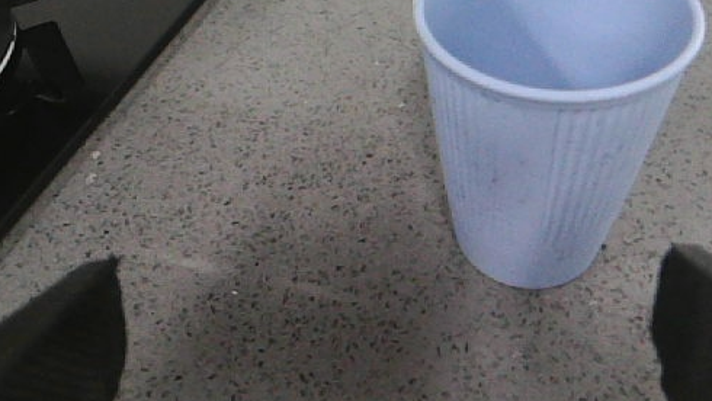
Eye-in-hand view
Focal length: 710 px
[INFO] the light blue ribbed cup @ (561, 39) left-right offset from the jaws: right by 60 millimeters
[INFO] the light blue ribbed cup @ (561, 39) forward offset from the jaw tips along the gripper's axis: 143 millimeters
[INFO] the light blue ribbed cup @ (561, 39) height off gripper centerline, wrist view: up by 7 millimeters
